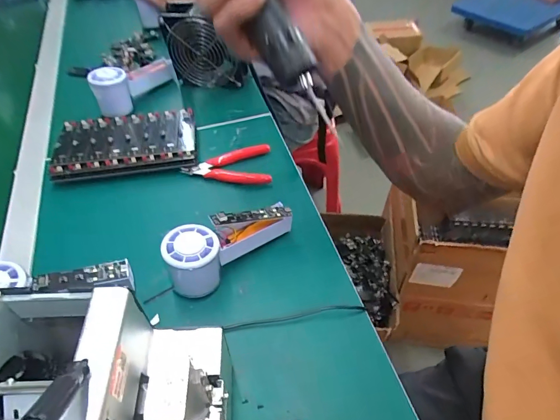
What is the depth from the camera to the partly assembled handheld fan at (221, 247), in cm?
41.7
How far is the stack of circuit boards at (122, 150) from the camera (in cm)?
54.3
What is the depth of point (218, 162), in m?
0.514
